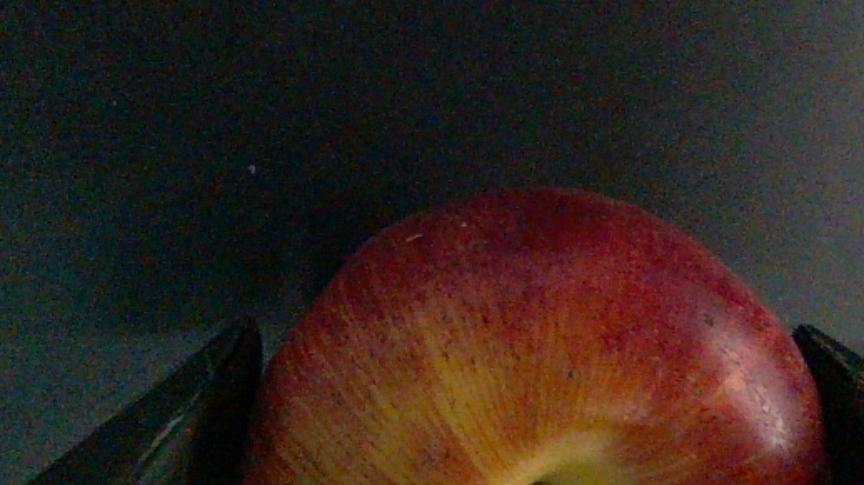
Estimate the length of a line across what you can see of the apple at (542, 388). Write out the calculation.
True span ≈ 7.0 cm
Edge pixels: (261, 388), (816, 388)
Span in pixels = 816 - 261 = 555 px
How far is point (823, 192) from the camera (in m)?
0.13
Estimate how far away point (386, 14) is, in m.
0.12
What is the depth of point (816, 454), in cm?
8.0
